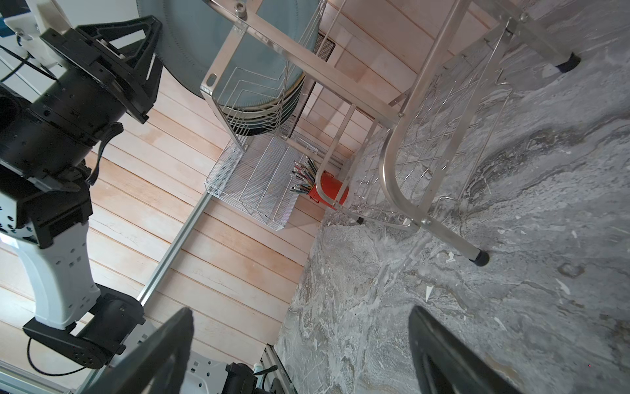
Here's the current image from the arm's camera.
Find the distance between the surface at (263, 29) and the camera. It's about 198 millimeters away.
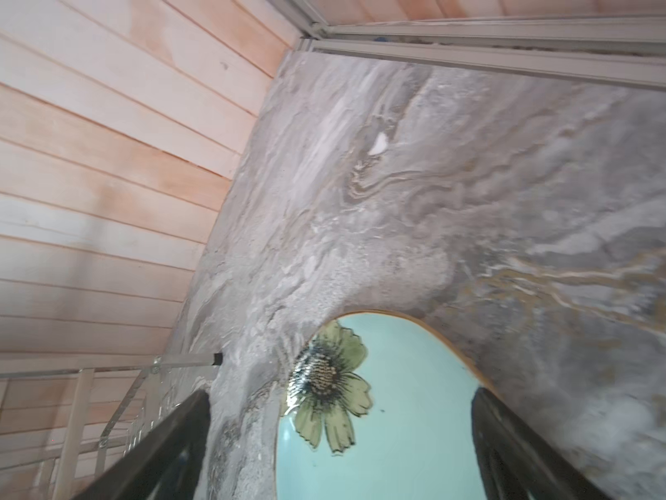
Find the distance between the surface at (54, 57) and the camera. It's about 366 millimeters away.
